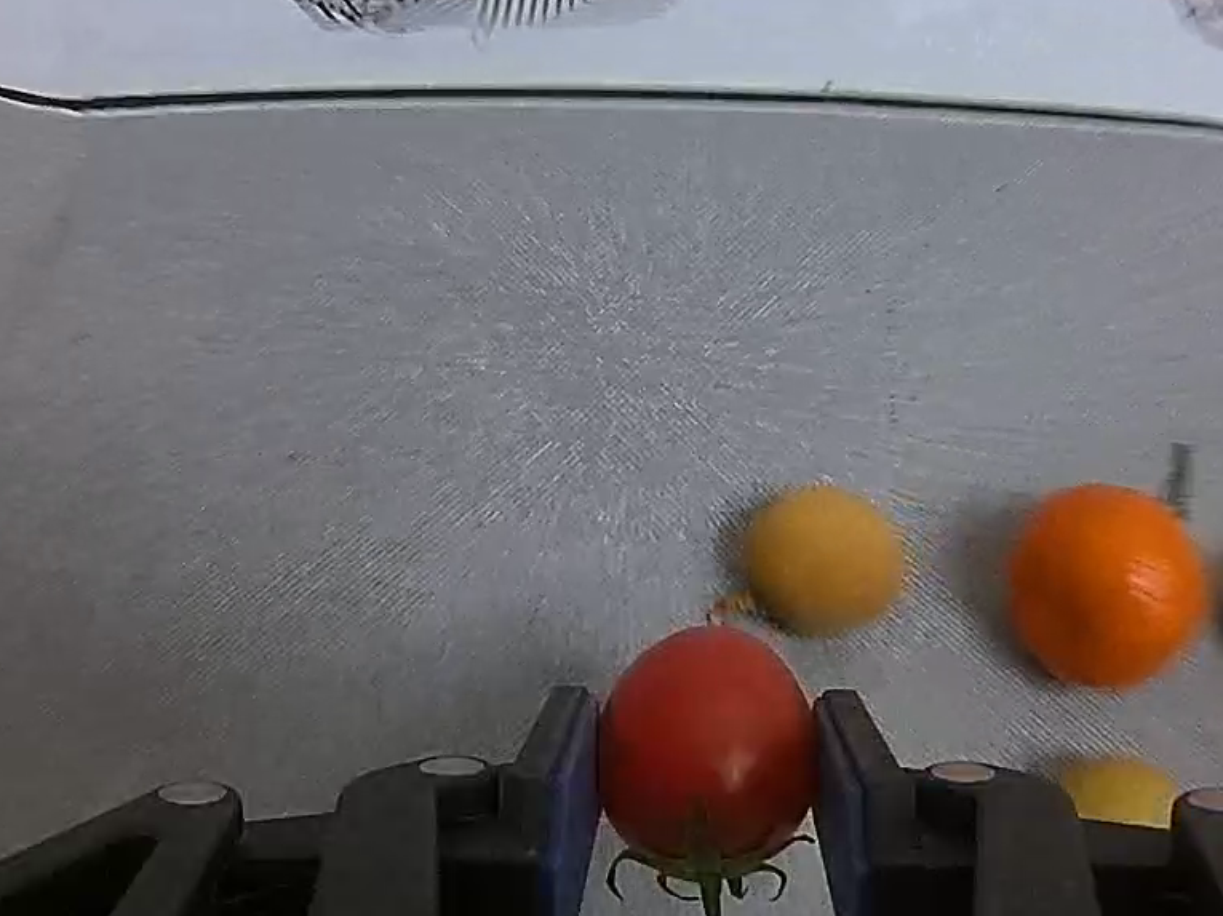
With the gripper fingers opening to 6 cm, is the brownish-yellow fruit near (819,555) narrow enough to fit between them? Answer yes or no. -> yes
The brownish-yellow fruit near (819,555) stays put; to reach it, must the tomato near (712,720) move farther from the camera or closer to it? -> farther
